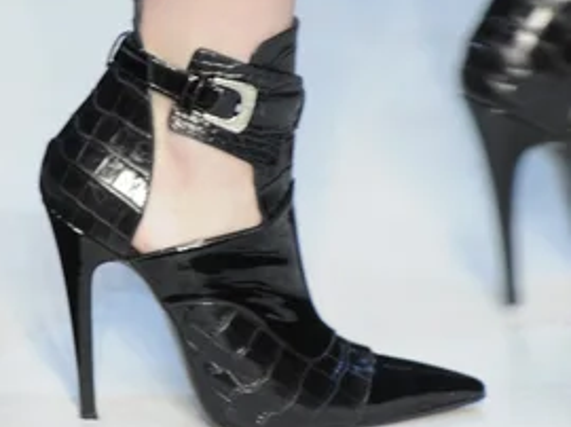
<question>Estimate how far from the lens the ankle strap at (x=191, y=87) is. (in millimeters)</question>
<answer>1652 mm or so.</answer>
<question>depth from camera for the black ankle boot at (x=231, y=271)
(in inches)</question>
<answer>Estimated at 66.3 in.</answer>
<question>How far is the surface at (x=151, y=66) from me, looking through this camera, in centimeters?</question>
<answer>I'd say 166.2 cm.</answer>
